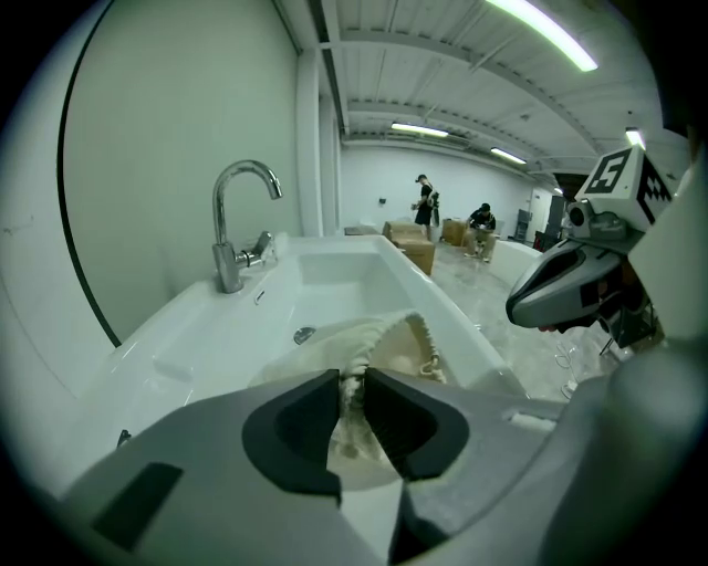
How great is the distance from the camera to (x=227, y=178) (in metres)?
0.23

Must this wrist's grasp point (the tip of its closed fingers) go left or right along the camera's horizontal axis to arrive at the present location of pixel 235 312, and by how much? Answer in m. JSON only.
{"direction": "left", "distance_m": 0.225}

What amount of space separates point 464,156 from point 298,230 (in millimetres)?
4765

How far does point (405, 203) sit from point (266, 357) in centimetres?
455.9

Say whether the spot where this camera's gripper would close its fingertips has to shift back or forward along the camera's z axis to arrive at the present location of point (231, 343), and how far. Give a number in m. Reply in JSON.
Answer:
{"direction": "forward", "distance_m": 0.129}

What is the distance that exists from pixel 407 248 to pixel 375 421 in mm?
2228

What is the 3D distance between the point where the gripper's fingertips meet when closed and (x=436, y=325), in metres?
0.19

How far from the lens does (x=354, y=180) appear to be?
370.4 cm

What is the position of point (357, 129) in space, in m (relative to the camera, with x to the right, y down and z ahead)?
(0.116, -3.667, 3.094)

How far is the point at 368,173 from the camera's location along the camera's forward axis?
3635 millimetres

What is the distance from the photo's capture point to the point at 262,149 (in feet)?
2.24

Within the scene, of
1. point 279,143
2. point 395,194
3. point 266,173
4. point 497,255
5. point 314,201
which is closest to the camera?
point 266,173

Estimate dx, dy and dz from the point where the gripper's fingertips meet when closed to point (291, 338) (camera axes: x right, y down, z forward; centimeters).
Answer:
(-16.3, 8.2, 28.8)

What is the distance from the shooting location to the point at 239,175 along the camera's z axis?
21.42 inches

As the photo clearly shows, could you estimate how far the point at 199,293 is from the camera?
0.871 feet

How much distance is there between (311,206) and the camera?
143.2 centimetres

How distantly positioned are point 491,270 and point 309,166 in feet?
11.27

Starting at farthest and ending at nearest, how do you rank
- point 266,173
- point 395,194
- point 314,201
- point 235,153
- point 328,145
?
point 395,194 → point 328,145 → point 314,201 → point 235,153 → point 266,173

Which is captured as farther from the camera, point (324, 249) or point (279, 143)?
point (279, 143)

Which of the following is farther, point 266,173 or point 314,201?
point 314,201

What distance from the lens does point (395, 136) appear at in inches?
124.90

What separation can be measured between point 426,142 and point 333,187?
304.2 cm

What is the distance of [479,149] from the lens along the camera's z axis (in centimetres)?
301.9

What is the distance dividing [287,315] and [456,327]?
411mm

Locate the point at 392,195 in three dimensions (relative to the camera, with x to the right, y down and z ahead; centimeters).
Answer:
(99.1, -228.9, 387.6)

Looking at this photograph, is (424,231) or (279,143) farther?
(424,231)

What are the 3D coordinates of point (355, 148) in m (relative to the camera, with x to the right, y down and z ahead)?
(0.065, -3.308, 3.378)
